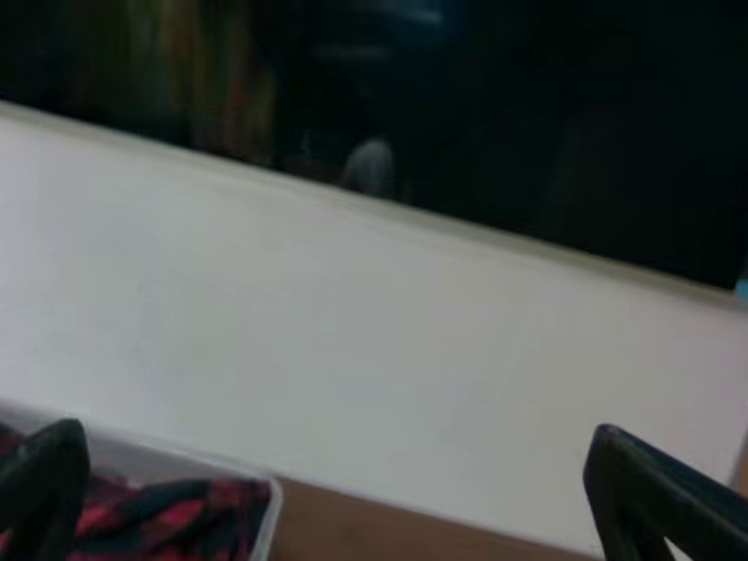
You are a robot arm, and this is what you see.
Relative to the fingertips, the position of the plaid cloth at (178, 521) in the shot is lower.
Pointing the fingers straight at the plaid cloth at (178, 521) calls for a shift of 4.2 inches to the left and 8.7 inches down.
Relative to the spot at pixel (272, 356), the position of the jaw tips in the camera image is lower.
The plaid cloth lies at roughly 13.4 inches from the camera.
